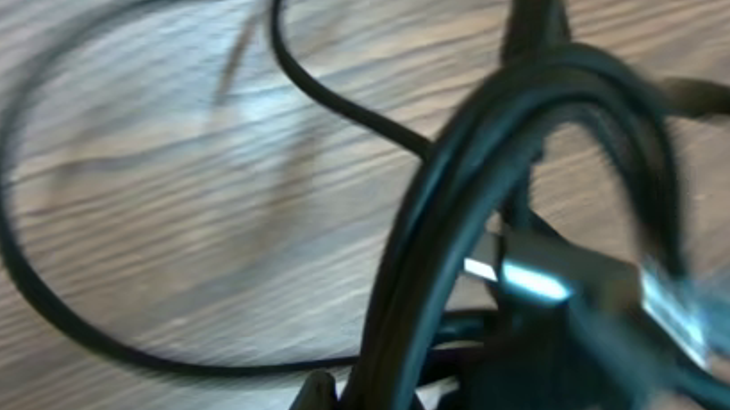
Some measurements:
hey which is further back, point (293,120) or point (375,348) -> point (293,120)
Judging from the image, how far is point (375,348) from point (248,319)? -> approx. 19 cm
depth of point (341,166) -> approx. 27 cm
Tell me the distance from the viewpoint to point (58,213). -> approx. 23 cm
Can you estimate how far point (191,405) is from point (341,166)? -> approx. 12 cm
